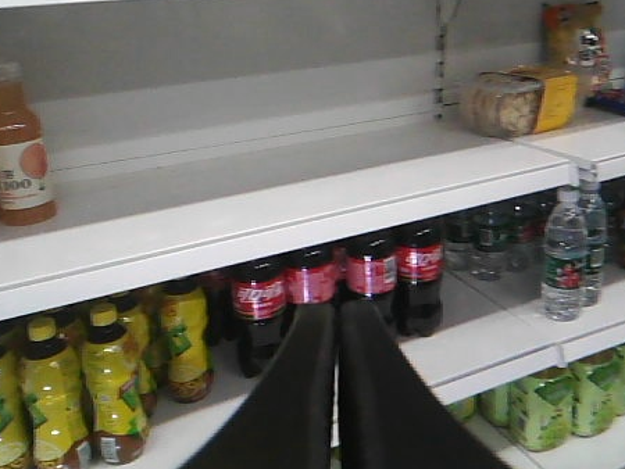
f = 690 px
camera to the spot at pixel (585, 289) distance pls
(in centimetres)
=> 112.9
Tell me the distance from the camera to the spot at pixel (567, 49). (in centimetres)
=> 122.0
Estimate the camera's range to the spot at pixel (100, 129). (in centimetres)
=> 101.4
